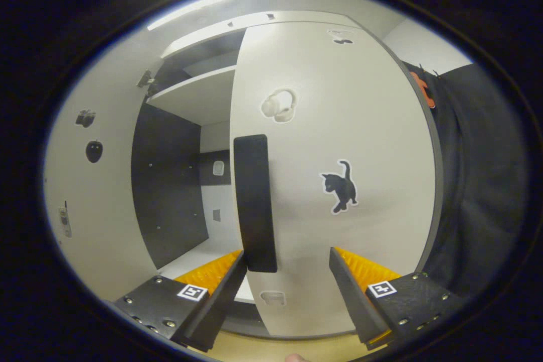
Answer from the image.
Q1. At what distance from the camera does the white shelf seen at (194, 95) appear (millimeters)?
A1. 279 mm

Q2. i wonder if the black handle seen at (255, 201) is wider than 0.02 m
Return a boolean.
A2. True

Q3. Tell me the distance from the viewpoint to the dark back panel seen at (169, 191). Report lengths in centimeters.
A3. 33.6 cm

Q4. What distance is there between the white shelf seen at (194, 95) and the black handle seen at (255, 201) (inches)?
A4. 13.8 in

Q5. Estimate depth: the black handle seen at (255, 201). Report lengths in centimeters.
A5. 13.3 cm

